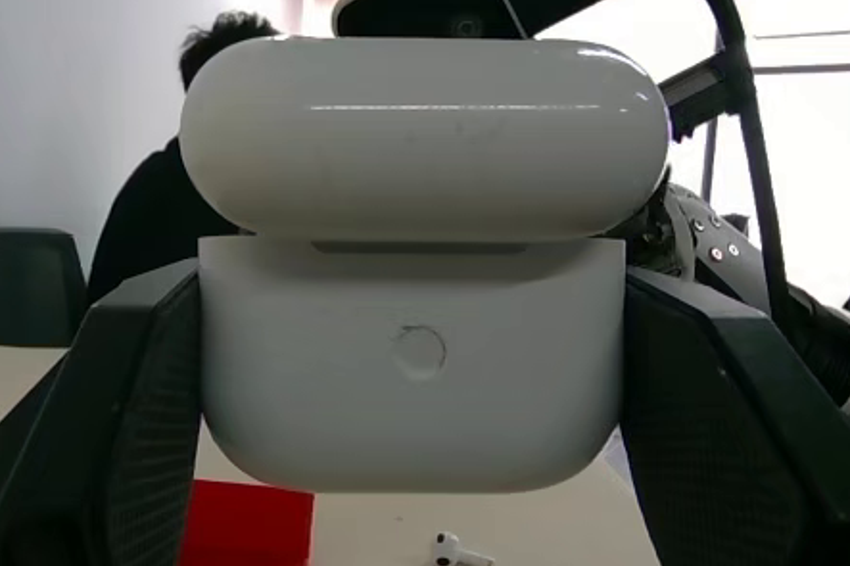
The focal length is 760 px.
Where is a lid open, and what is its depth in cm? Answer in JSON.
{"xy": [415, 137], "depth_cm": 7.5}
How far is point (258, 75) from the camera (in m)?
0.078
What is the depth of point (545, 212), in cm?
7.8
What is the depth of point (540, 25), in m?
0.195
